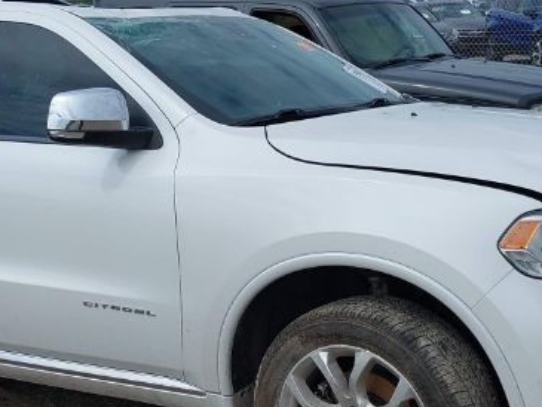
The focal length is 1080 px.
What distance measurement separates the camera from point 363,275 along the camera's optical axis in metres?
3.57

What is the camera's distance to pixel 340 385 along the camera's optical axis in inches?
134

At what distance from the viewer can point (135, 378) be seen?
12.9ft

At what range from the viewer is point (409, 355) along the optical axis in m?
3.22

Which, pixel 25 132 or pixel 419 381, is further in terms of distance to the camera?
pixel 25 132

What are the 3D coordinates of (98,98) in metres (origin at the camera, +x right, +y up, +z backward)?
(-0.59, 0.35, -3.69)

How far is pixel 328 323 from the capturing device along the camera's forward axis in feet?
11.2

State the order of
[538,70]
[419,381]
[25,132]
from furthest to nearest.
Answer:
[538,70], [25,132], [419,381]

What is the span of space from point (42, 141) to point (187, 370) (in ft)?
3.43

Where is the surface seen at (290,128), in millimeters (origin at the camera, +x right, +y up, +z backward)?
(67, 261, -3824)

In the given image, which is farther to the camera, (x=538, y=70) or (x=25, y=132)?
(x=538, y=70)

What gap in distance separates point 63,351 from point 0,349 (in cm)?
36

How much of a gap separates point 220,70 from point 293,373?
131 centimetres

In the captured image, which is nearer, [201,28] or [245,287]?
[245,287]

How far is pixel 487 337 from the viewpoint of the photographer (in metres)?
3.13

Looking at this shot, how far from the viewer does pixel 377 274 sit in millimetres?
3453

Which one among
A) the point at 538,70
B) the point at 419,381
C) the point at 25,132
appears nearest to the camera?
the point at 419,381

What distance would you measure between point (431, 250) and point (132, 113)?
1295 millimetres

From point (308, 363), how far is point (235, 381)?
40cm

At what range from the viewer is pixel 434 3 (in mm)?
23342

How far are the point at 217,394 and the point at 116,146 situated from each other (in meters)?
0.95

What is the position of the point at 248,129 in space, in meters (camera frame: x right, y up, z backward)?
(-0.08, 0.25, -3.78)

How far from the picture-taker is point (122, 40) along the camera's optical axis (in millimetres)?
4144
